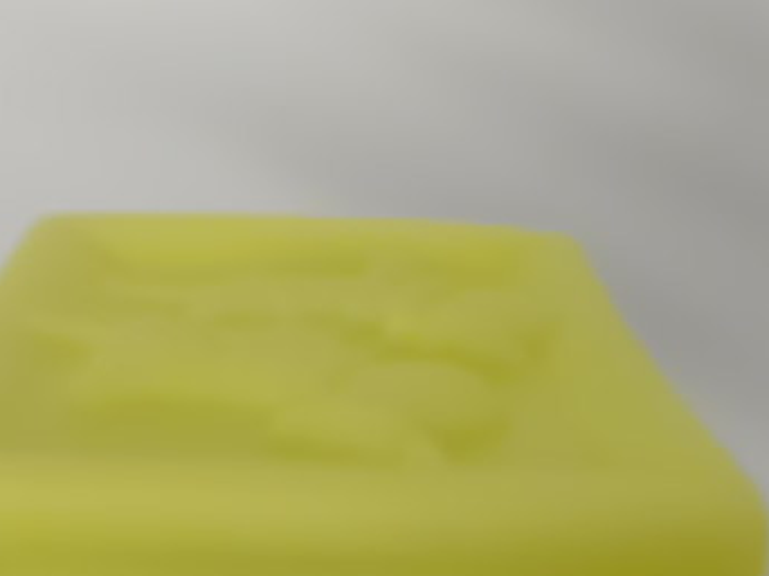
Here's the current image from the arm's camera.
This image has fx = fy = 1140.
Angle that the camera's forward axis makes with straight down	20°
